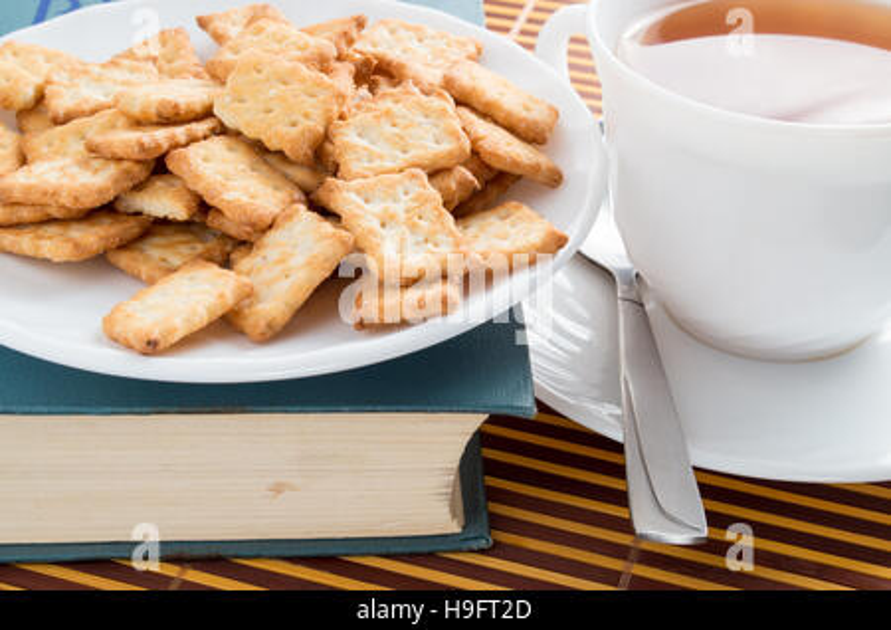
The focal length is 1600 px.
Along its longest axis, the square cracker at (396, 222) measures 3.9 centimeters.
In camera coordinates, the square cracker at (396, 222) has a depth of 40.3 centimeters.
